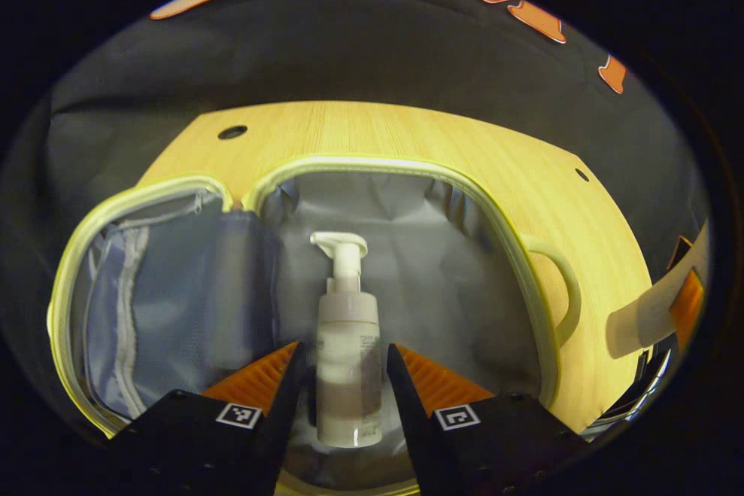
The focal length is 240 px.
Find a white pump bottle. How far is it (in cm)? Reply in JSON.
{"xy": [346, 346], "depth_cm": 13.4}
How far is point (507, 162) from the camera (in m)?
0.358
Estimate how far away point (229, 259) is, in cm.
15.6
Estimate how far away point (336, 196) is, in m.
0.235
